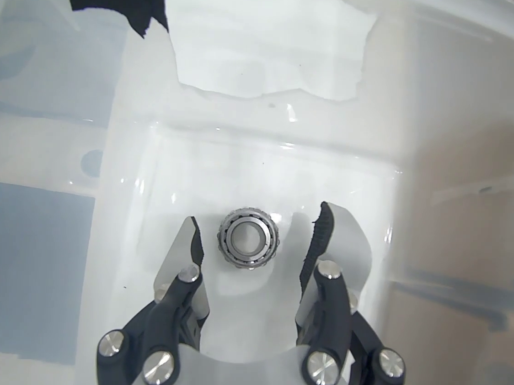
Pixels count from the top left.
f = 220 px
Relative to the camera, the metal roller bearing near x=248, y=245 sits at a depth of 0.128 m.
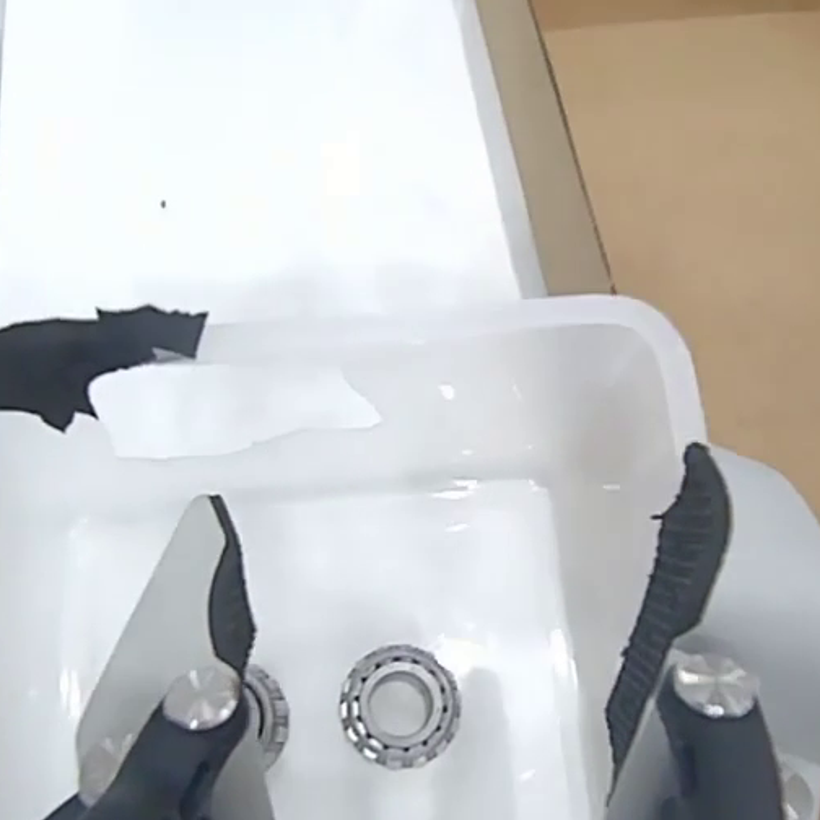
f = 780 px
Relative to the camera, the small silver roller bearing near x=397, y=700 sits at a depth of 0.248 m.
